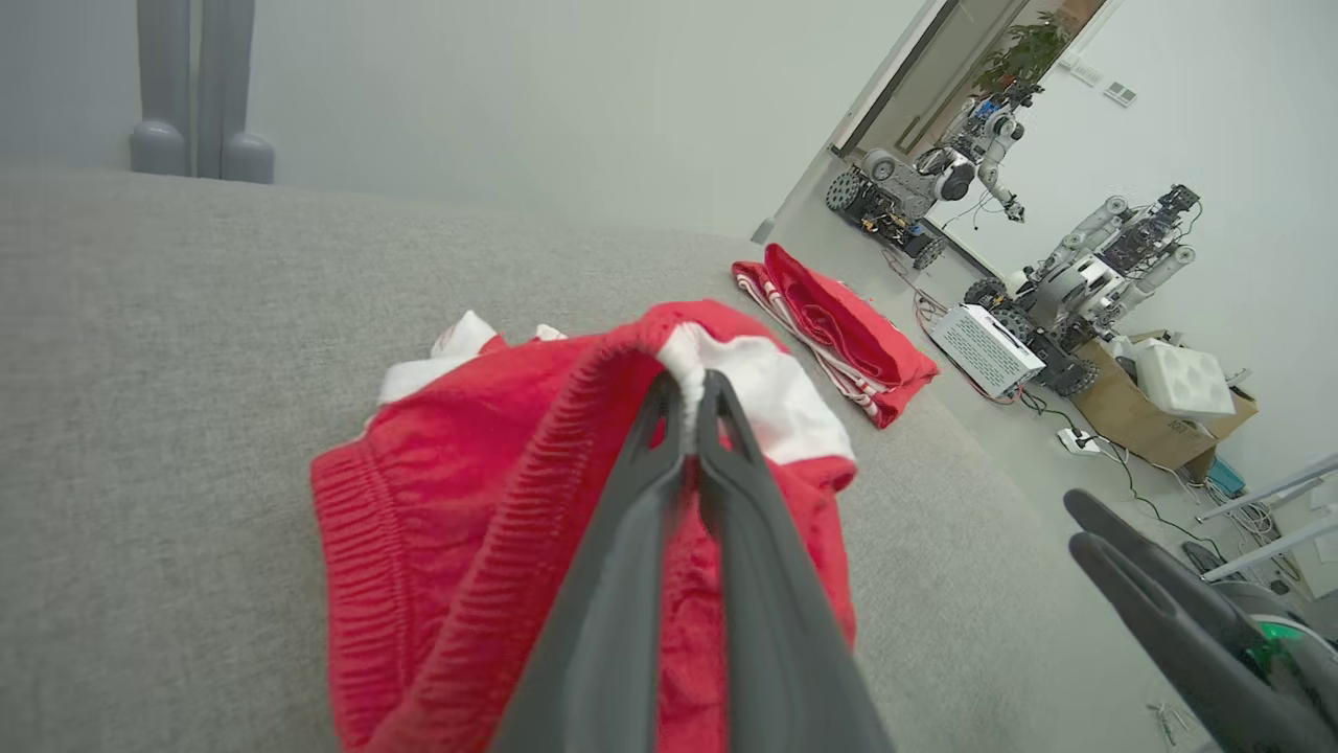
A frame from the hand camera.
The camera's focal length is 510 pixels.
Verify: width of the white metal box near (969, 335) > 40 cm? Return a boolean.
false
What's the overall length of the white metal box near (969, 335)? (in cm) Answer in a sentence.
In real life, the white metal box near (969, 335) is about 34.4 cm long.
